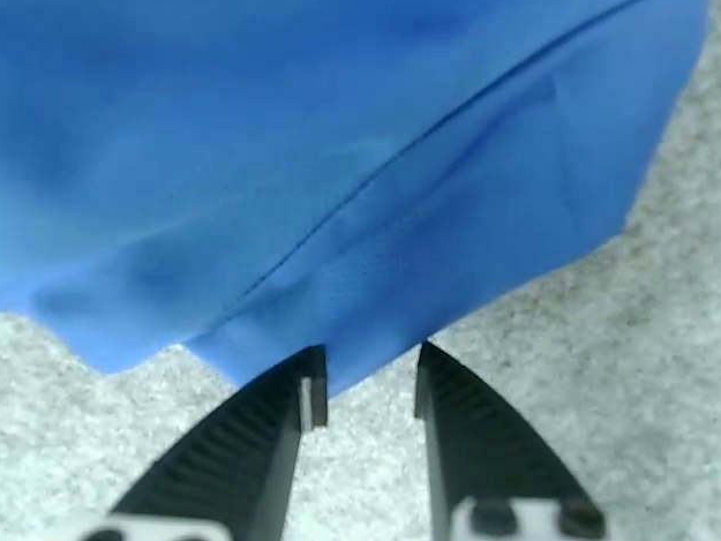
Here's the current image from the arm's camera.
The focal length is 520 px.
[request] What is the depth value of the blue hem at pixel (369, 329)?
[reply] 130 millimetres.
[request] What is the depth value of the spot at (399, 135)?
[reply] 109 millimetres.
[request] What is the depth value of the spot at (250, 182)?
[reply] 111 millimetres.
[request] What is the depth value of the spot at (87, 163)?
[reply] 105 millimetres.
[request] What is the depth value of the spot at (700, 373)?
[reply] 157 millimetres.
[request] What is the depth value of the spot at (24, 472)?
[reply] 154 millimetres.
